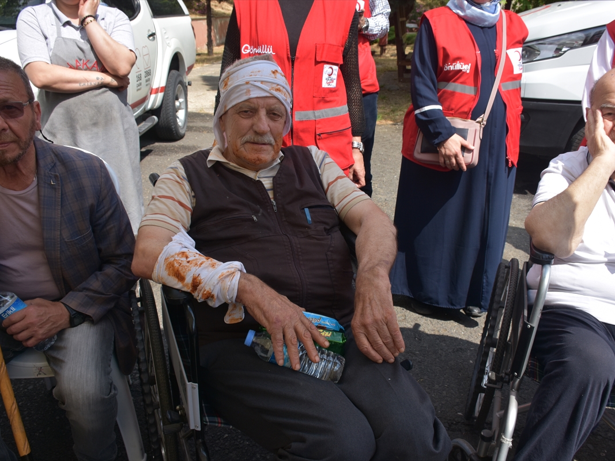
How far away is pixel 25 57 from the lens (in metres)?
3.16

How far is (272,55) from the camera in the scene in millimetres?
2600

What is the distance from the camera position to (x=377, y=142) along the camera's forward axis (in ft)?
25.0

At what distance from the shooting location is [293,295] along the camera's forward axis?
197 cm

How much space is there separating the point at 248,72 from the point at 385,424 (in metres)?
1.46

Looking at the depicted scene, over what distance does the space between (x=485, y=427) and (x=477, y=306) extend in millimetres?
1049

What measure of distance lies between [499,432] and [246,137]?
1.47 meters

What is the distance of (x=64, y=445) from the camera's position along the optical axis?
2.39 metres

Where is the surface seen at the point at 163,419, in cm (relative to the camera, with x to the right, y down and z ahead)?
(-50, 66, 183)

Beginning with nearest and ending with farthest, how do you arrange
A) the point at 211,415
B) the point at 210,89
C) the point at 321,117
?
the point at 211,415 < the point at 321,117 < the point at 210,89

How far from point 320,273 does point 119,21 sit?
96.4 inches

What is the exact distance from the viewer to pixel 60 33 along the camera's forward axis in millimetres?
3205

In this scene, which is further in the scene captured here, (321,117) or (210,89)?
(210,89)

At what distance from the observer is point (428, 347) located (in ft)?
10.3

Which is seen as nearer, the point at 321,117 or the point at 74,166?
the point at 74,166

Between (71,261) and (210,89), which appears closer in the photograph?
(71,261)

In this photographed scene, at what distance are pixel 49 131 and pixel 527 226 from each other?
2.97m

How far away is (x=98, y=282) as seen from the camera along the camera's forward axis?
2.06 metres

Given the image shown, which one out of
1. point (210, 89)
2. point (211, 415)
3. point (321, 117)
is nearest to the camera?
point (211, 415)

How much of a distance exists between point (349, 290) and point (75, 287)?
42.5 inches

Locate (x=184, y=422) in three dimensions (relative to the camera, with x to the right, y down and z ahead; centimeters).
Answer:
(-44, 69, 188)

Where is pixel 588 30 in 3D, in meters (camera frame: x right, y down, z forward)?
(2.61, -1.86, 4.81)

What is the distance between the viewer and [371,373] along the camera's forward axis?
1.77 metres
